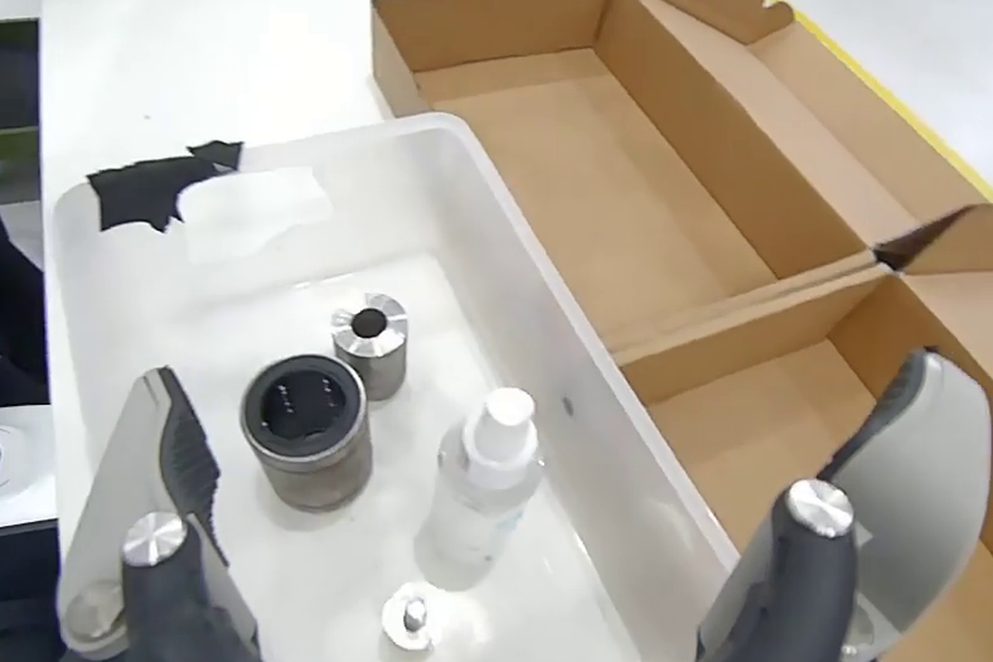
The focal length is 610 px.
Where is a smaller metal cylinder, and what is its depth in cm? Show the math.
Position in the image: (369, 346)
Opposite edges: (369, 296), (369, 399)
Size in the image = 399 - 296 = 103 px
Actual size ≈ 5.4 cm
Distance = focal length * actual size / size in the image = 610 * 5.4 / 103 = 32.0 cm
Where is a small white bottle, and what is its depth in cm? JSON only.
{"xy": [483, 483], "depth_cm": 21.0}
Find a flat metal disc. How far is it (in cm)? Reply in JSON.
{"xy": [408, 618], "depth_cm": 23.4}
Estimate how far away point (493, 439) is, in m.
0.195
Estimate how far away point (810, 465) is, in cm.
34.4
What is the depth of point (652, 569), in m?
0.256
